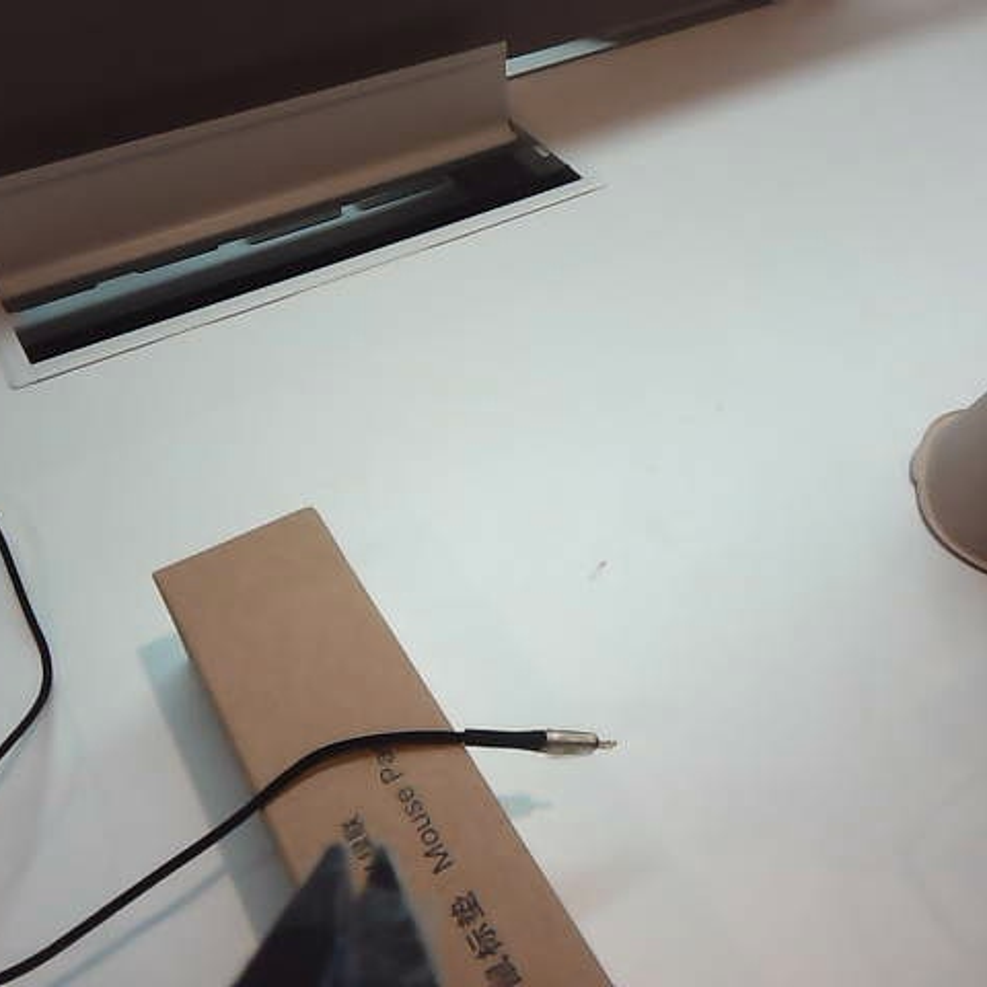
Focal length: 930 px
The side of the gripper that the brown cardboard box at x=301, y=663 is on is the left.
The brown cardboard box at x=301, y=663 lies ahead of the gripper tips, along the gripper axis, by 19.1 centimeters.
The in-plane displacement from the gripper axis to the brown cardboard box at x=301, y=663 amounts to 4.4 centimeters left and 12.9 centimeters down.
